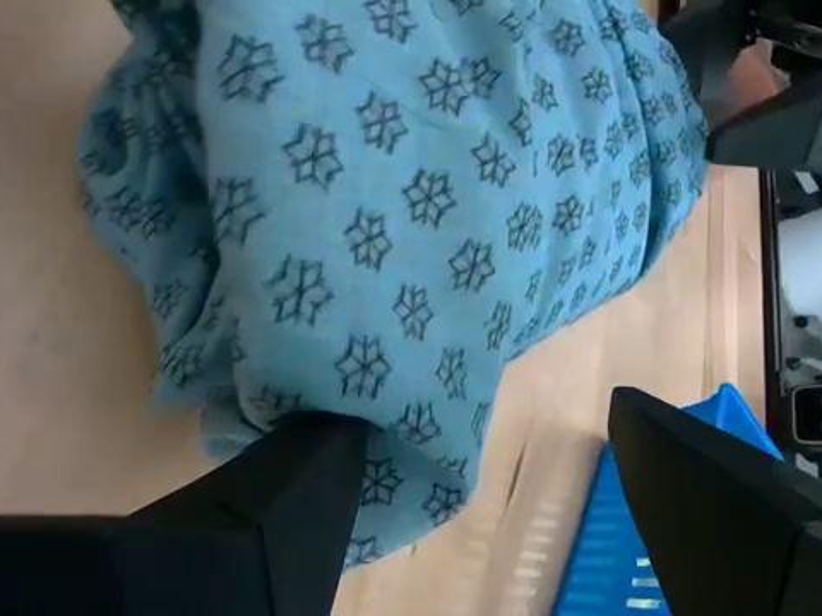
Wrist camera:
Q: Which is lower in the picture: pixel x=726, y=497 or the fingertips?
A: Pixel x=726, y=497
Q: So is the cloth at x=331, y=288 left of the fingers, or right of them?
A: Left
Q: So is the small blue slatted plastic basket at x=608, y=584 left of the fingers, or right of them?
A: Right
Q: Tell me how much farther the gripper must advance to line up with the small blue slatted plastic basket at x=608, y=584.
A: 9.4 centimetres
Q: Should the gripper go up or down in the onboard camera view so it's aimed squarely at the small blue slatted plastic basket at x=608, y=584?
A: Down
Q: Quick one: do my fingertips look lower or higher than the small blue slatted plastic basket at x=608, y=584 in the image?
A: Higher
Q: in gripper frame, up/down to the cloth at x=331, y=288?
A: Up: 2.9 centimetres
